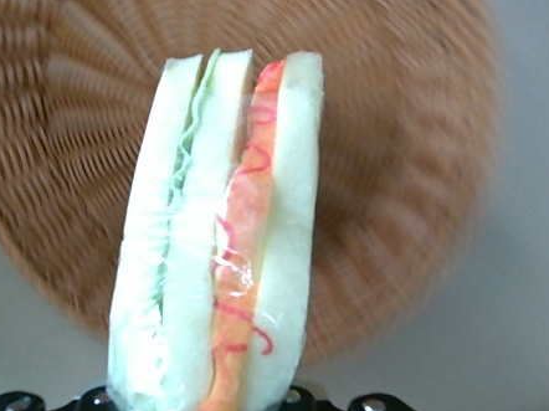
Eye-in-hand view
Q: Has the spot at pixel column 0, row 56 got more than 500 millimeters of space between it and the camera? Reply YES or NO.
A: NO
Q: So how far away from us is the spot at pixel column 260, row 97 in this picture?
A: ~125 millimeters
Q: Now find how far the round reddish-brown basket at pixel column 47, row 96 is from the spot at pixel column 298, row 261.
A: ~251 millimeters
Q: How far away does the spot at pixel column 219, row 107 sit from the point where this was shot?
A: ~124 millimeters
